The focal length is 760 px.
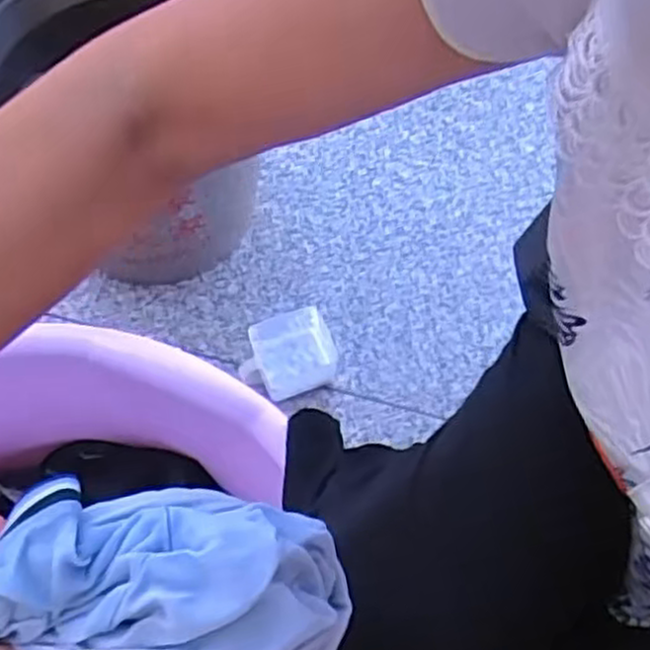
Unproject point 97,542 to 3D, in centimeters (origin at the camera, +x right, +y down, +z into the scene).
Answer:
(-7.8, 7.5, 25.5)

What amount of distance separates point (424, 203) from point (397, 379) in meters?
0.22

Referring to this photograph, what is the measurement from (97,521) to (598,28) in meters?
0.22

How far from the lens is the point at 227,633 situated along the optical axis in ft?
0.79

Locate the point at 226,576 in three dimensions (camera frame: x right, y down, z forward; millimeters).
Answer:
(-31, 80, 239)

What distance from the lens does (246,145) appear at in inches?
12.57

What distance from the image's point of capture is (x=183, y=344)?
831 mm

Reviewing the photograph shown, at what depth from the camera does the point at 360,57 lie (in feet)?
0.94

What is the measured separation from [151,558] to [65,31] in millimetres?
706

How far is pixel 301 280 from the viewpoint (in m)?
0.87

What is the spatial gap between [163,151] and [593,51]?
6.70 inches

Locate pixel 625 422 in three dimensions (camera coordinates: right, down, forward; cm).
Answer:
(12.2, 4.0, 31.4)

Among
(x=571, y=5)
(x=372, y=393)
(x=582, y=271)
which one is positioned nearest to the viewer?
(x=571, y=5)

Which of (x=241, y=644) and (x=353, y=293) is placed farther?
(x=353, y=293)

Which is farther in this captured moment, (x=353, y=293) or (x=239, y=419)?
(x=353, y=293)

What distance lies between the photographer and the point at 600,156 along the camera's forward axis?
252 millimetres

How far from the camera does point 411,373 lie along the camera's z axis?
82.5 centimetres

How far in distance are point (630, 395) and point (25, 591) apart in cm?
23.6

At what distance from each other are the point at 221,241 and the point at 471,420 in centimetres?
49.0

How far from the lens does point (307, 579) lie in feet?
0.86

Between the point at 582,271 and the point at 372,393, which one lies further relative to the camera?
the point at 372,393

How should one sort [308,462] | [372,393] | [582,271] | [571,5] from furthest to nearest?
[372,393] > [308,462] > [582,271] > [571,5]

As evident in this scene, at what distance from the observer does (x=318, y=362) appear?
2.726ft
